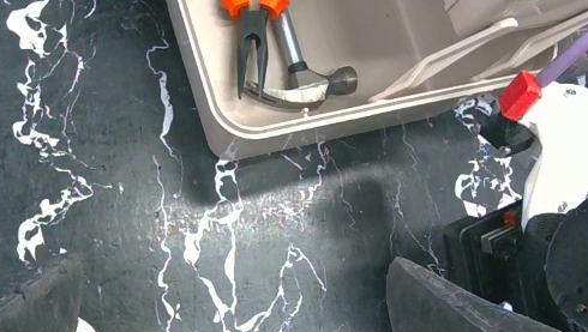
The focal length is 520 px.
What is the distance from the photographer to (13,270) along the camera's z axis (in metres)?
0.311

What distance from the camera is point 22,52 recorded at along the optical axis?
13.72 inches

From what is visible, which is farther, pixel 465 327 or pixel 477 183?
pixel 477 183

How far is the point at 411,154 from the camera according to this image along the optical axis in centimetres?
41.3

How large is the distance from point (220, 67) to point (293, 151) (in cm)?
8.2

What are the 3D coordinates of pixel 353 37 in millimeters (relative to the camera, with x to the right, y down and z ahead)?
(45, -100, 422)

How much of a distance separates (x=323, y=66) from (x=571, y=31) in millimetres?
163

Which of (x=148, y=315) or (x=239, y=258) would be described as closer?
(x=148, y=315)

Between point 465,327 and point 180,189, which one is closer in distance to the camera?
point 465,327

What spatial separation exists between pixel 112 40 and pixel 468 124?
28.3 centimetres

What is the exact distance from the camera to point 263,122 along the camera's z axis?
0.380 m

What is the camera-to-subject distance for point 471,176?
422mm

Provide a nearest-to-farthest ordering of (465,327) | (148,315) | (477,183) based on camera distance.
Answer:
(465,327), (148,315), (477,183)

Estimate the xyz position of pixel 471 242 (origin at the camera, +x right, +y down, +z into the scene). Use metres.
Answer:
(0.095, 0.042, 0.288)

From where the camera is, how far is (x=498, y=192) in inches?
16.75

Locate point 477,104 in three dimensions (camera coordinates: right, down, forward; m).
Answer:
(0.146, -0.048, 0.441)

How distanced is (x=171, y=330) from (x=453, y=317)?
0.859 feet

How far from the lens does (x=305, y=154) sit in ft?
1.273

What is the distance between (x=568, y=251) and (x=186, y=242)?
0.225 metres

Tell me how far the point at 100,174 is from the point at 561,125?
0.897 feet

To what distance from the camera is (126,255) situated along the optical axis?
1.094 feet

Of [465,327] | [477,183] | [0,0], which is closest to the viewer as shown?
[465,327]

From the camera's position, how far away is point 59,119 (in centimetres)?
34.4
